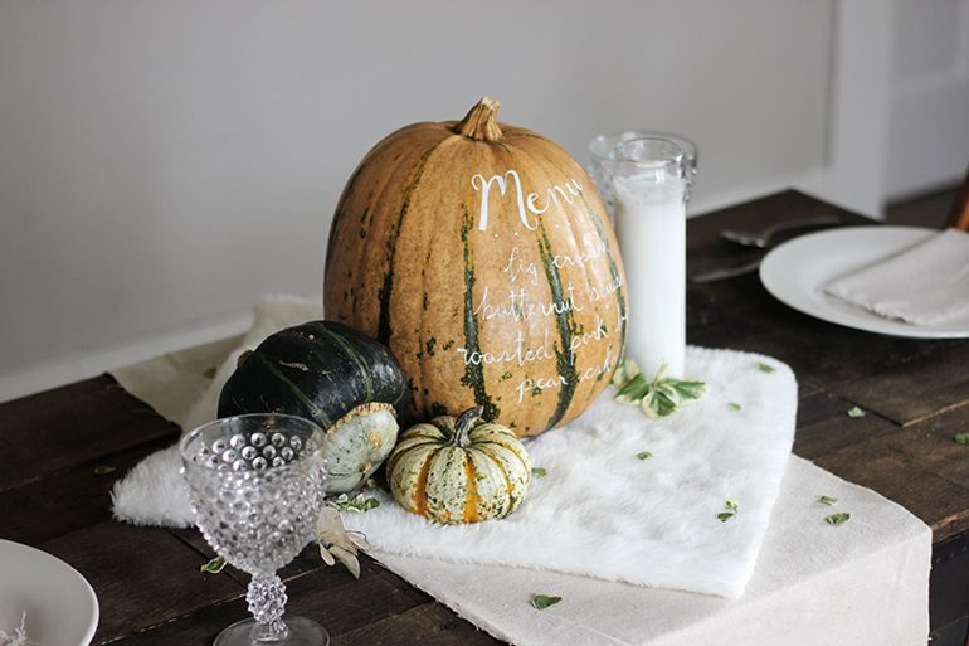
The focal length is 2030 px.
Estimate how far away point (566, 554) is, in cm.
164.6
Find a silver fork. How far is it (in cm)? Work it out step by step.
Pixel: (773, 229)
Opposite edges: (725, 239), (840, 218)
Size in pixels = √((840 - 725)² + (239 - 218)²) = 117 px
Physical size ≈ 13.5 cm
Depth = focal length · physical size / size in pixels = 2030 · 13.5 / 117 = 234.2 cm
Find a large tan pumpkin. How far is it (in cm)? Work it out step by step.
Pixel: (481, 270)
Opposite edges: (380, 141), (587, 406)
Size in pixels = √((587 - 380)² + (406 - 141)²) = 336 px
Physical size ≈ 29.4 cm
Depth = focal length · physical size / size in pixels = 2030 · 29.4 / 336 = 177.6 cm
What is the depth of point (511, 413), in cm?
179.8
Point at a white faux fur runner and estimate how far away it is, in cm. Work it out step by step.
Pixel: (592, 486)
Opposite edges: (118, 496), (783, 471)
Size in pixels = √((783 - 118)² + (496 - 471)²) = 665 px
Physical size ≈ 57.1 cm
Depth = focal length · physical size / size in pixels = 2030 · 57.1 / 665 = 174.3 cm
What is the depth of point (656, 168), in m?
1.890
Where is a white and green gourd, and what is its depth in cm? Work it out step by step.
Pixel: (459, 470)
Opposite edges: (386, 467), (530, 470)
Size in pixels = √((530 - 386)² + (470 - 467)²) = 144 px
Physical size ≈ 12.0 cm
Depth = focal length · physical size / size in pixels = 2030 · 12.0 / 144 = 169.2 cm
